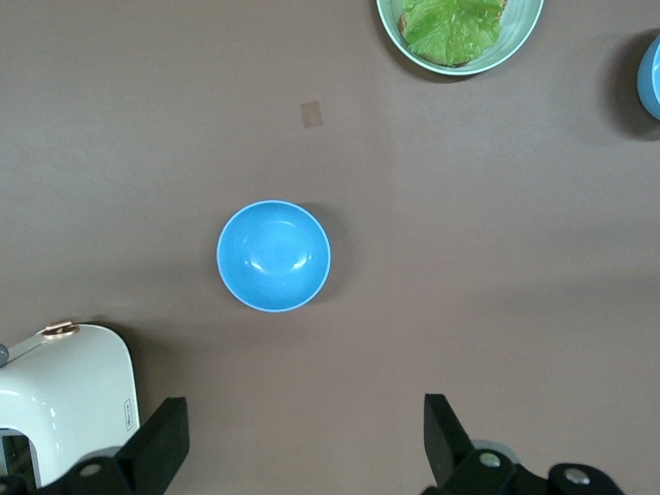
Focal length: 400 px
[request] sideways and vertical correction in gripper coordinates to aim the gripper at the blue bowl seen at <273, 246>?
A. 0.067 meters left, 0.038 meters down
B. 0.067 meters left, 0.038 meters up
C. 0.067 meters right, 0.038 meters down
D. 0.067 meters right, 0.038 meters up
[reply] B
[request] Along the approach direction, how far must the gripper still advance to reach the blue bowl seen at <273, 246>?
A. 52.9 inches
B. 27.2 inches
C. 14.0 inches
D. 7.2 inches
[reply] C
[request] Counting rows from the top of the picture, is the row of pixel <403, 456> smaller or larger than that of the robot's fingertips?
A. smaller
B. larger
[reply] B
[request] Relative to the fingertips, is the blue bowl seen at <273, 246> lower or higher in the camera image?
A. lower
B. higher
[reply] B
